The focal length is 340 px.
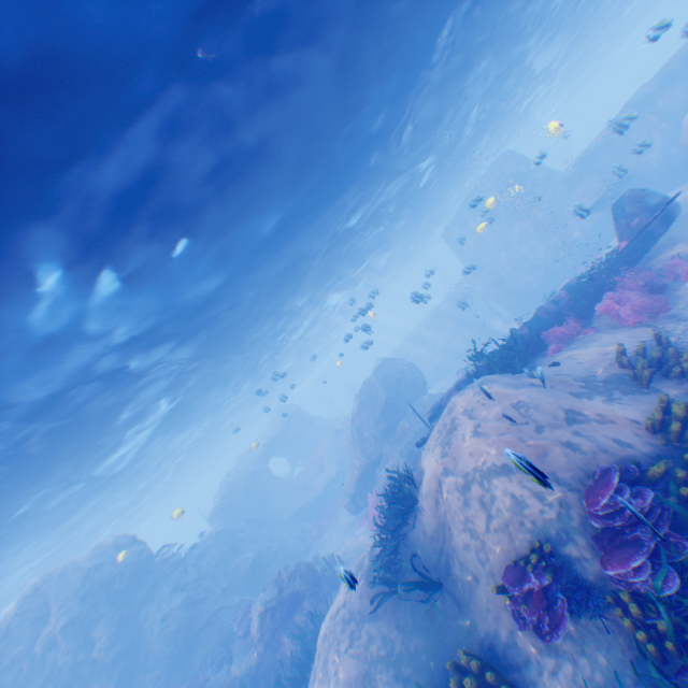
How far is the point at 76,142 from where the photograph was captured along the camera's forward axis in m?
6.22

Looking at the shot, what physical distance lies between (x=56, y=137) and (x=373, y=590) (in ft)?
40.6

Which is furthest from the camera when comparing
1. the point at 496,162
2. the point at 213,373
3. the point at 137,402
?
the point at 496,162

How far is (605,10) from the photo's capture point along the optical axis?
1009 inches

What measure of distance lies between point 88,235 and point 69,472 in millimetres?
14498

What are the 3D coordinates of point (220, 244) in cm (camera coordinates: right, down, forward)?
(-424, -342, 1184)

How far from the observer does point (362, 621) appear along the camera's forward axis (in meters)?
9.08

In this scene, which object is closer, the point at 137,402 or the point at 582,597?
the point at 582,597

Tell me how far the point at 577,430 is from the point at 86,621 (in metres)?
21.0

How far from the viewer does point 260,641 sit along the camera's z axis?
13359mm

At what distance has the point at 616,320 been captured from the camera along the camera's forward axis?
10000 mm

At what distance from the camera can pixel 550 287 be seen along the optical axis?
88.3ft

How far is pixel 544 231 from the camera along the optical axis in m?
26.5

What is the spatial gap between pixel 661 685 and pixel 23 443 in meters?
17.1

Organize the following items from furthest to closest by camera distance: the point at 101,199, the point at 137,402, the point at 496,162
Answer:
the point at 496,162 > the point at 137,402 > the point at 101,199

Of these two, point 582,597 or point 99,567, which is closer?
point 582,597

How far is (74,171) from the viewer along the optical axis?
21.5 ft

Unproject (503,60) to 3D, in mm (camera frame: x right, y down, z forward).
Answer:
(8476, -15041, 18266)

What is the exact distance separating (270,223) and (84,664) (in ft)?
67.1

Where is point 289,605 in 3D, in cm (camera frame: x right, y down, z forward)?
(-217, 1047, 1377)

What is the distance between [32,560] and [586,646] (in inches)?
1246

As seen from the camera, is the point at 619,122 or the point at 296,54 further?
the point at 619,122

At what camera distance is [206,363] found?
765 inches
